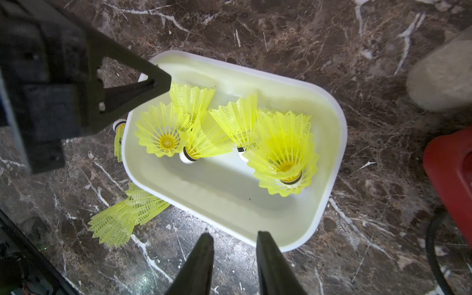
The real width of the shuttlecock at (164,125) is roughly 67 millimeters.
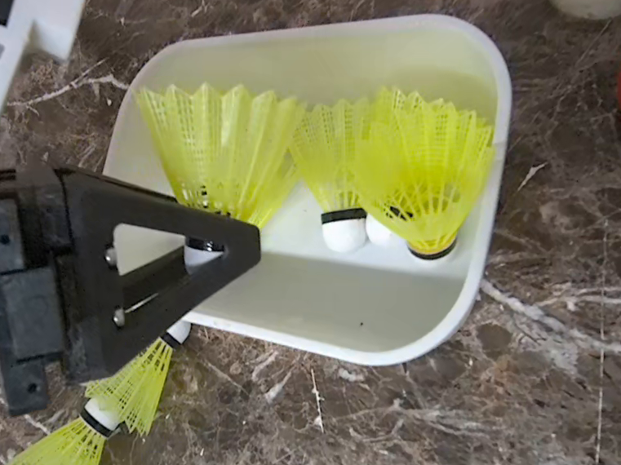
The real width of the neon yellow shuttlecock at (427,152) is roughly 63 millimeters.
